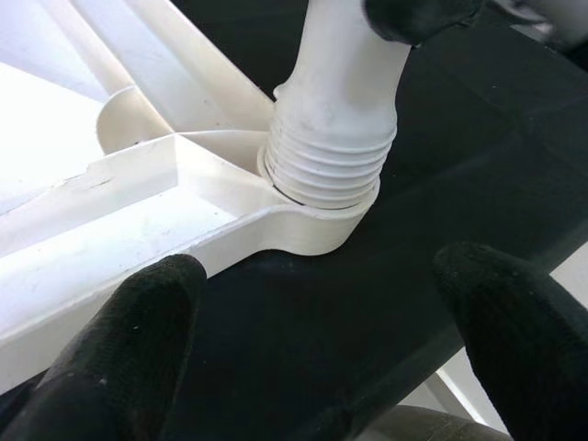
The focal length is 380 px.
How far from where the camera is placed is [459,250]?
3.63 inches

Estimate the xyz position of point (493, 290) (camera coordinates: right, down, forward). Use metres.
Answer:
(0.040, 0.015, 0.077)

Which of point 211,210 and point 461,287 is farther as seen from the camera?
point 211,210

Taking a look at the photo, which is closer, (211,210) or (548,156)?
(211,210)

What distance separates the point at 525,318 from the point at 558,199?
0.279 meters

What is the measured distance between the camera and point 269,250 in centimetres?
21.2

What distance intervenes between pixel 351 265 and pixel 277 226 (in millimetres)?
50

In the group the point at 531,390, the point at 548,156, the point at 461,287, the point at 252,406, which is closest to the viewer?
the point at 531,390

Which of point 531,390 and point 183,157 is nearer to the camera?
point 531,390

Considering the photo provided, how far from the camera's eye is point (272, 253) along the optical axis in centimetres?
21.1

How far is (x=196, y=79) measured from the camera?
10.52 inches

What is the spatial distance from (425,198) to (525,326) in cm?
20.2

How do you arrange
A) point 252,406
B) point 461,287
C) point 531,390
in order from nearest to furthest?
point 531,390 → point 461,287 → point 252,406

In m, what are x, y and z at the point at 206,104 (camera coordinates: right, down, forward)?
(-0.063, -0.080, 0.259)

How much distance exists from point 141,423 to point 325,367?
13.6 centimetres

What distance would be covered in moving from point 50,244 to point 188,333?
13.5cm

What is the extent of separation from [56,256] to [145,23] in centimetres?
19.8

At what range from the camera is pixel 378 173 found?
0.189 m

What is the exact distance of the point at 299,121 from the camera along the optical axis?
6.37 inches

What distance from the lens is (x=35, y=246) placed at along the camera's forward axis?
177mm

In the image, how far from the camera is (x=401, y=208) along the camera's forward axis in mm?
251

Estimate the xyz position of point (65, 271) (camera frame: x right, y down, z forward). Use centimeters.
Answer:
(-10.7, 2.4, 17.3)

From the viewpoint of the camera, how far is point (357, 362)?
191 mm
